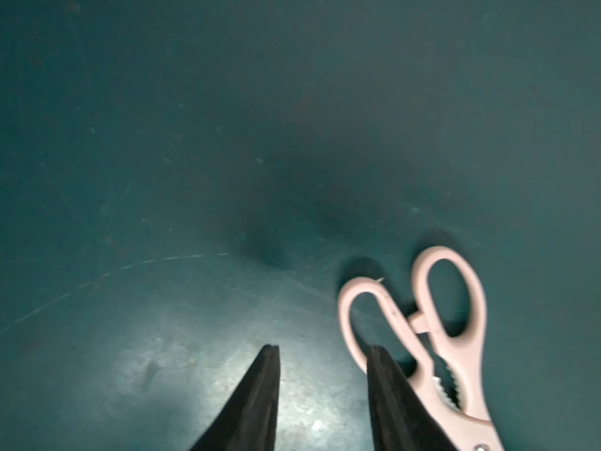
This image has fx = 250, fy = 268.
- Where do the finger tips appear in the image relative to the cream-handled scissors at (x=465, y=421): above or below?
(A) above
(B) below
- A
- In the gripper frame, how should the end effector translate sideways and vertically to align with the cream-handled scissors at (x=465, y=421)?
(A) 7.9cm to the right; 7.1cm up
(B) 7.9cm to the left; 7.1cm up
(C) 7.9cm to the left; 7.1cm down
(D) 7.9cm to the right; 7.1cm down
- D
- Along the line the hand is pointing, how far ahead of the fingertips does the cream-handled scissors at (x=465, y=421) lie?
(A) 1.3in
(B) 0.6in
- B
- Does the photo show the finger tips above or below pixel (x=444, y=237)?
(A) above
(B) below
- B
